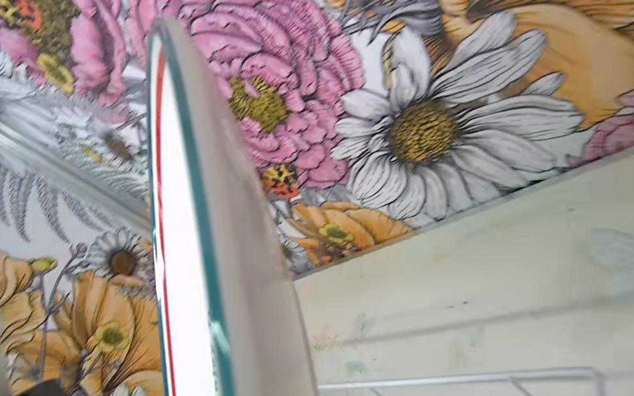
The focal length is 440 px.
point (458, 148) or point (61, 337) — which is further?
point (61, 337)

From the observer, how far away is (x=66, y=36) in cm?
61.7

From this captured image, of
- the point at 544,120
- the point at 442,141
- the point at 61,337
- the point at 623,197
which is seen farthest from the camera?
the point at 61,337

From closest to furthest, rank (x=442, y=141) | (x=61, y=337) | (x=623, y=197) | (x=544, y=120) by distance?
(x=623, y=197), (x=544, y=120), (x=442, y=141), (x=61, y=337)

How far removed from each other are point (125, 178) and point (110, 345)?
313 millimetres

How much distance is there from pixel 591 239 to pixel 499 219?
4.79 inches

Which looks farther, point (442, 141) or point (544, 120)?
point (442, 141)

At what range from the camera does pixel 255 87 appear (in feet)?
1.89

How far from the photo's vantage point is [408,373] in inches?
20.58

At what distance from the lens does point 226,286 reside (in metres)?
0.07

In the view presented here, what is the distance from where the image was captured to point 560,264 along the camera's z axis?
0.44 meters

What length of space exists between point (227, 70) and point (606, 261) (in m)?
0.47

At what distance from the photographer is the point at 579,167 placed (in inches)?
20.01

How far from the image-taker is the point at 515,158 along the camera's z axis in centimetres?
53.2

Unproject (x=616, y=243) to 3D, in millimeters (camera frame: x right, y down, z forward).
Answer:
(278, 41, 406)

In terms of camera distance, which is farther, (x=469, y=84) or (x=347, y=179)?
(x=347, y=179)

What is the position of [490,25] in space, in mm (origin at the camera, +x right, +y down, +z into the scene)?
(163, -150, 420)

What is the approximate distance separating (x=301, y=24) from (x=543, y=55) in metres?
0.25

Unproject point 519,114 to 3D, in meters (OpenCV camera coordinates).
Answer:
(0.222, -0.083, 0.485)

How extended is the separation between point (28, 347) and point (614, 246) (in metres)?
0.91

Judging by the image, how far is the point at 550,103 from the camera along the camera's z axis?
46.4cm

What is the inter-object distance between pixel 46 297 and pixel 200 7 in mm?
617

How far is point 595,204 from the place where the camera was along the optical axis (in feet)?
1.46
